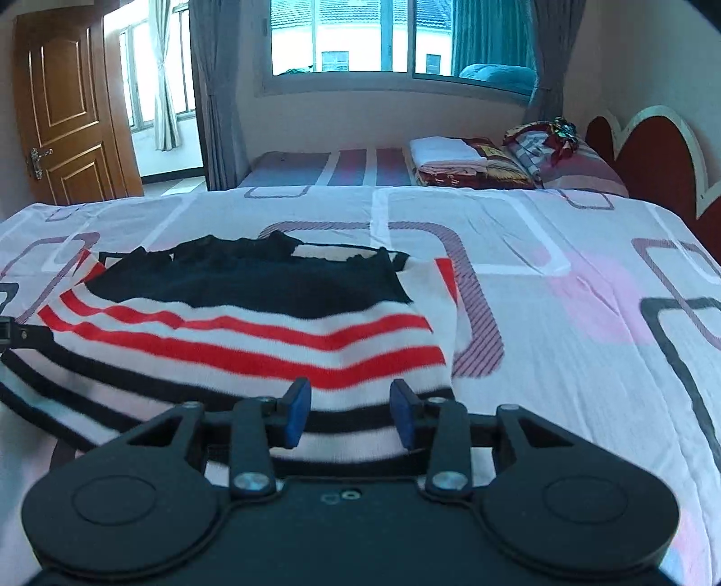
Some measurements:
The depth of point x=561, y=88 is 136.7 cm.
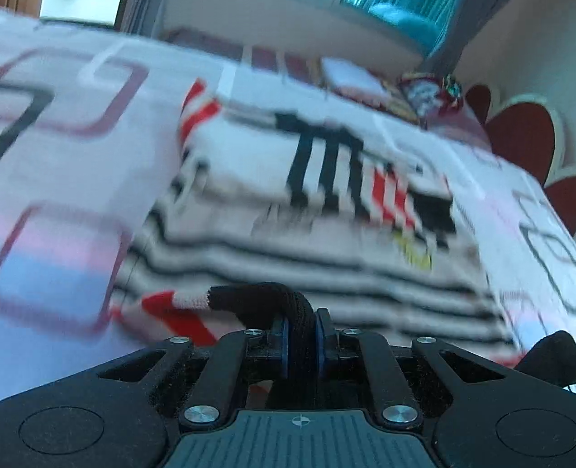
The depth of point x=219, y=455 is 4.9 cm.
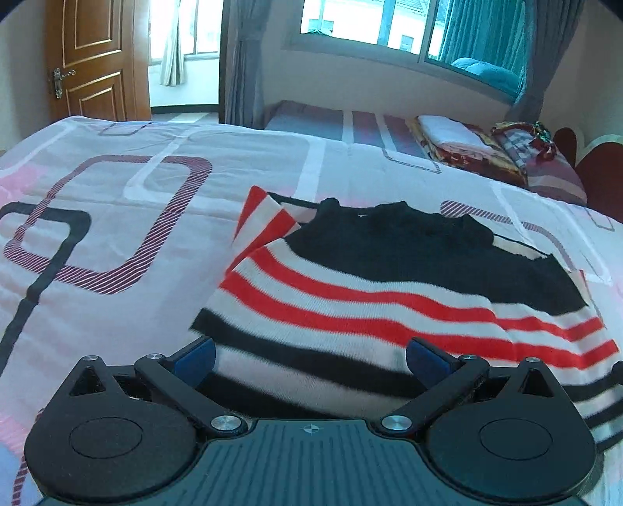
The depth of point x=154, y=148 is 39.4 cm.
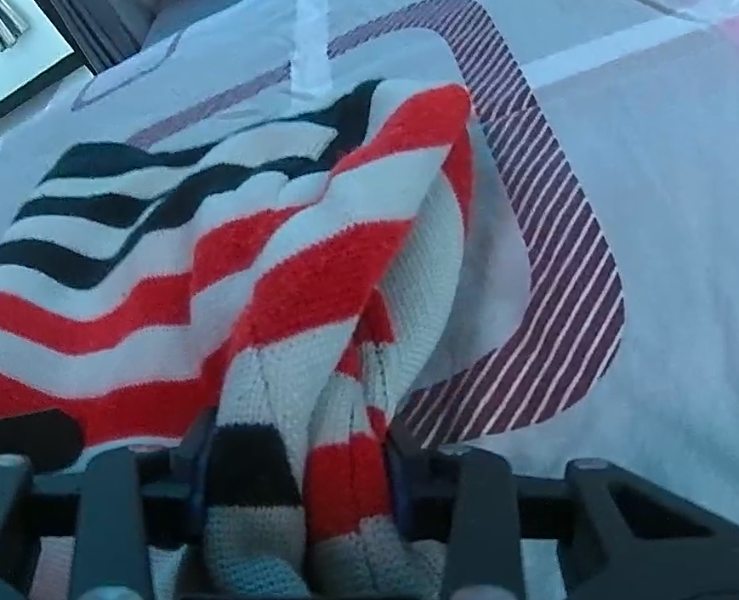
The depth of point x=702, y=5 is 22.9 cm.
